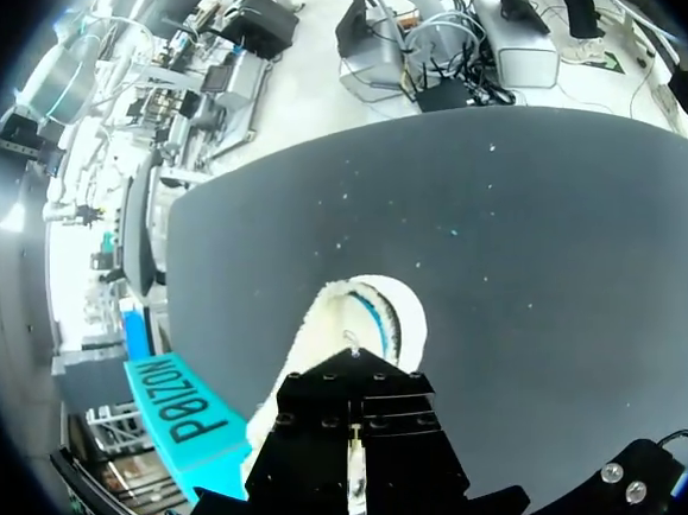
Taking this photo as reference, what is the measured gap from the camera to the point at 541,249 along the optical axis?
0.12 meters

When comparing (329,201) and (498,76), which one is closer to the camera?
(329,201)

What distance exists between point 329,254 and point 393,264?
2.42 inches

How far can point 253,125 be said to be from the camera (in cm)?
153.5

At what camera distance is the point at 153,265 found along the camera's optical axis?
925 millimetres

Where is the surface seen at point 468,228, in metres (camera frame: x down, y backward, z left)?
(-0.020, -0.155, -0.084)

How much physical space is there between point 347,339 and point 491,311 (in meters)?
0.10

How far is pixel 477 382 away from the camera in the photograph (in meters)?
0.15

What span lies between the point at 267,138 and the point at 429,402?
1.67 meters

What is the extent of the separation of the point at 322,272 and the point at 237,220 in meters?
0.16

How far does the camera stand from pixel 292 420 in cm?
6.8

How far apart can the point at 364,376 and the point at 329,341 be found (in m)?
0.05

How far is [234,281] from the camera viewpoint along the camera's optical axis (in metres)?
0.31

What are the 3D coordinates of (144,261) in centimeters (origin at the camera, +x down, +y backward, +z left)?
(1.4, -88.7, 92.0)

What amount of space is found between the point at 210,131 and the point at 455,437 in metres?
2.37

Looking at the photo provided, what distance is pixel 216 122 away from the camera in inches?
66.33

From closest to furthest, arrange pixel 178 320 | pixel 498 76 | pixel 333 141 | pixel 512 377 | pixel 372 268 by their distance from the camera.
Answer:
pixel 512 377
pixel 372 268
pixel 333 141
pixel 178 320
pixel 498 76

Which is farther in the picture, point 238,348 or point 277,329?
point 238,348

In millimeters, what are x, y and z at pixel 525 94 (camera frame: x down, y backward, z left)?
(-588, -570, -635)

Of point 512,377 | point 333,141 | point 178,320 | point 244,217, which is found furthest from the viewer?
point 178,320

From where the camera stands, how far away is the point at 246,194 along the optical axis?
0.30 m

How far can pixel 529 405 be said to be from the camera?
0.12 m

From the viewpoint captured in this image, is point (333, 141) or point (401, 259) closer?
point (401, 259)
